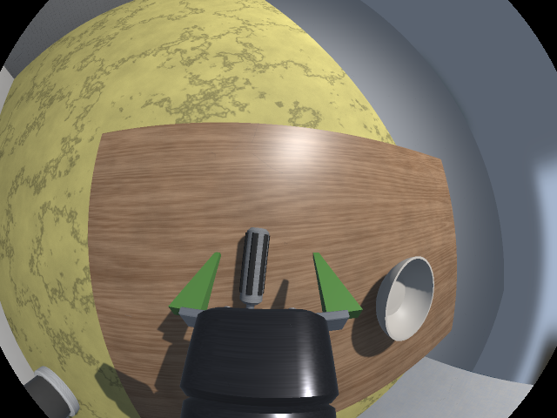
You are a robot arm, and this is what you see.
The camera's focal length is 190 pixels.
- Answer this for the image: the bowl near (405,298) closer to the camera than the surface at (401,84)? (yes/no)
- Yes.
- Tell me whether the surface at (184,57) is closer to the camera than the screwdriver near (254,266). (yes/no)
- No.
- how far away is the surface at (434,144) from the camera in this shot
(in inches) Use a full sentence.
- The picture puts the surface at (434,144) at a depth of 55.2 inches.
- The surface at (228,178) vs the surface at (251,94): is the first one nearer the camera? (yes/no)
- Yes.
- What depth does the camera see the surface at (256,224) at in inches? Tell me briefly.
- The depth at the surface at (256,224) is 7.3 inches.
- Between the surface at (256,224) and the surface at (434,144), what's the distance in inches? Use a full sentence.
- The distance separating the surface at (256,224) and the surface at (434,144) is roughly 82.3 inches.
